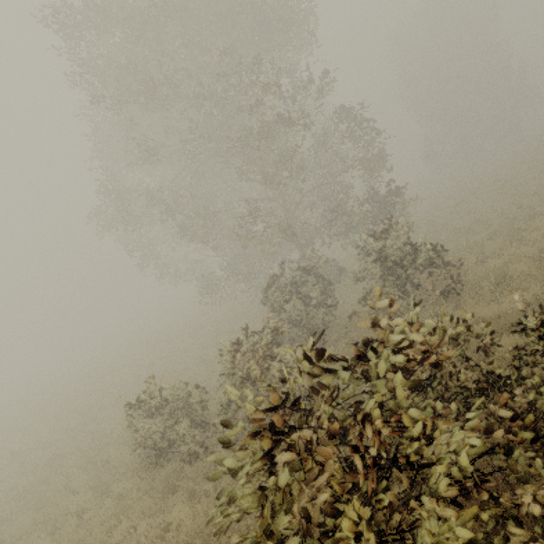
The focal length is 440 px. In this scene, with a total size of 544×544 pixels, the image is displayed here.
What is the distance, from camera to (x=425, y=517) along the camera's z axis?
3.32 metres

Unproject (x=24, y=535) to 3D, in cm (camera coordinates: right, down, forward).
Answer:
(-640, 695, 1263)

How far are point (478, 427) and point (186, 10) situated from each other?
63.8 feet

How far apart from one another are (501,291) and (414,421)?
27.8ft

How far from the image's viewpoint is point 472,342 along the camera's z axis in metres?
9.46

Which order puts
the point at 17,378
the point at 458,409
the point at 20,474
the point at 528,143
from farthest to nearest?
the point at 17,378 > the point at 528,143 > the point at 20,474 > the point at 458,409

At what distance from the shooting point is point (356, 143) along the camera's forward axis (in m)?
21.6

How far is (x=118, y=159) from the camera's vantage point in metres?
29.9

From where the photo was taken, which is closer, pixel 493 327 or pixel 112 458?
pixel 493 327

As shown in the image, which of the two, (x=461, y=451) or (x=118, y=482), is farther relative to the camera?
(x=118, y=482)

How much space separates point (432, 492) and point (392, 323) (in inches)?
65.5

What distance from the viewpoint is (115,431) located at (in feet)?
54.1

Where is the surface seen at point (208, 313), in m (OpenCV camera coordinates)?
(-4.18, 2.91, 31.83)

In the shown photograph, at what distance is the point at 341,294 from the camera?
1922cm

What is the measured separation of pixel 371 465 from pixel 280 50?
72.5 feet

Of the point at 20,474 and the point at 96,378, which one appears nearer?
the point at 20,474

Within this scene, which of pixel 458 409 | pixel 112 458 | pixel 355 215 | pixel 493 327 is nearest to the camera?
pixel 458 409

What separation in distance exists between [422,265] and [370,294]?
5.56 feet

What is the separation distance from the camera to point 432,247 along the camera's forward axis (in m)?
12.1
